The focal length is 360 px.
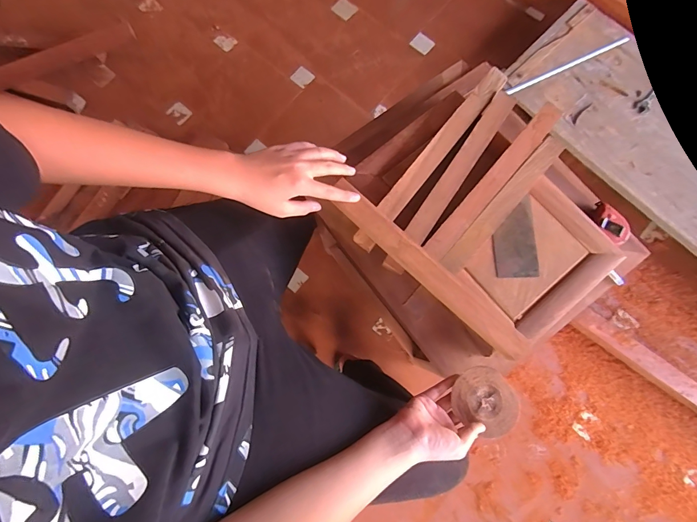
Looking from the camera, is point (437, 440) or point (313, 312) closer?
point (437, 440)

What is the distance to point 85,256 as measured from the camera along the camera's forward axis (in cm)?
28.2

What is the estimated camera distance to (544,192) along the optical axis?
565 mm

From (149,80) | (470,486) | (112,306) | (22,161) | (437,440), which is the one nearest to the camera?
(112,306)

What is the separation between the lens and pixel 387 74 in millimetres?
1260

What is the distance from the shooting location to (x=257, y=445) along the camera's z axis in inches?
15.24

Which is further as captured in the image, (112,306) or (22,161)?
(22,161)

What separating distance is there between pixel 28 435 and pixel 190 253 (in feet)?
0.724

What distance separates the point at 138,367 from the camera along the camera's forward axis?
281 mm

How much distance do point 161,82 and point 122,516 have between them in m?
1.355

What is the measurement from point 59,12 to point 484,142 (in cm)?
152.1

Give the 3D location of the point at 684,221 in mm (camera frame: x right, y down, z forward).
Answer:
(945, -110, 1017)

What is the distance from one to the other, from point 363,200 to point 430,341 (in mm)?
254

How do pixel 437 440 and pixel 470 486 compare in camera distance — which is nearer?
pixel 437 440

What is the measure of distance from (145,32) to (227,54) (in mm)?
273

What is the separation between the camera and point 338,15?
4.326 ft

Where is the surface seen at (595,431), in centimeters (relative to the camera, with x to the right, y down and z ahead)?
(69.5, 48.0, 102.0)

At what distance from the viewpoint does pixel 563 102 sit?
3.588 feet

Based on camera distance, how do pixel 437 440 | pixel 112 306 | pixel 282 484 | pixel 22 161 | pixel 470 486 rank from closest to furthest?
pixel 112 306
pixel 22 161
pixel 282 484
pixel 437 440
pixel 470 486

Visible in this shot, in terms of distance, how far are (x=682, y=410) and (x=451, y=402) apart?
97.3 cm

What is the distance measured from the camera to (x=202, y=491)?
1.108ft

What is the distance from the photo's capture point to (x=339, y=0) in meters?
1.330

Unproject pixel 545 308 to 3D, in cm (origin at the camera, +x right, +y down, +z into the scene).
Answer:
(29.0, 6.9, 53.2)
